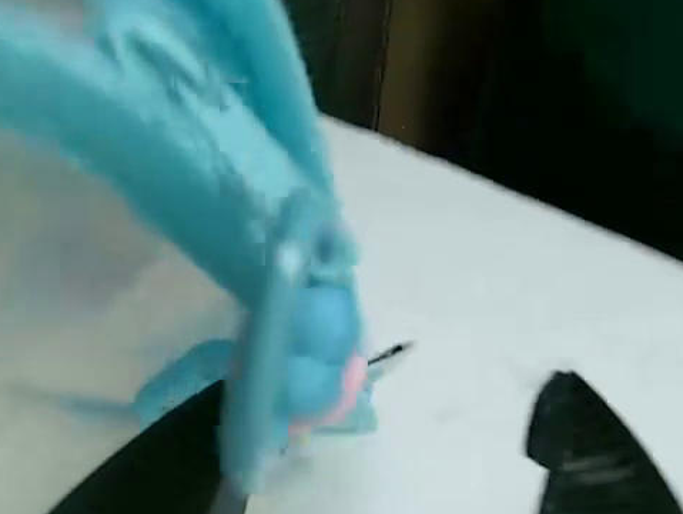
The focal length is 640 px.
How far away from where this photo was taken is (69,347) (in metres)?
0.28

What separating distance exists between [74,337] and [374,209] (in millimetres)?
191

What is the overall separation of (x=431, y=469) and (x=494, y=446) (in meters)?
0.03

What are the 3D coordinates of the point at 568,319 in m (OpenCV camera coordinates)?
(0.116, 0.032, 0.332)

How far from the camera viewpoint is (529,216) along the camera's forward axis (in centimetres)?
40.8

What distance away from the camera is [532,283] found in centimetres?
35.3

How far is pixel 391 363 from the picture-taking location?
0.962 feet

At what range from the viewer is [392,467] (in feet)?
0.81

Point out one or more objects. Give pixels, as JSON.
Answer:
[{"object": "small turquoise zip slider", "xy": [308, 320]}]

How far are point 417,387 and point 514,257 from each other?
0.12m

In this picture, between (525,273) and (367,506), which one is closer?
(367,506)

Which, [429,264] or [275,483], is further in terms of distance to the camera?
[429,264]

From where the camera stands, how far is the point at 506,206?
1.361ft

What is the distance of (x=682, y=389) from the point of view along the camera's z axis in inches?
11.80

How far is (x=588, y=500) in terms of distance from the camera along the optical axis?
0.09 m

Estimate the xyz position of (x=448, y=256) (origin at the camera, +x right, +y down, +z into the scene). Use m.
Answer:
(0.060, 0.000, 0.365)

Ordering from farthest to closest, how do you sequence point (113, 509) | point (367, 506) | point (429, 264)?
point (429, 264)
point (367, 506)
point (113, 509)

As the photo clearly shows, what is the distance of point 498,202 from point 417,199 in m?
0.05
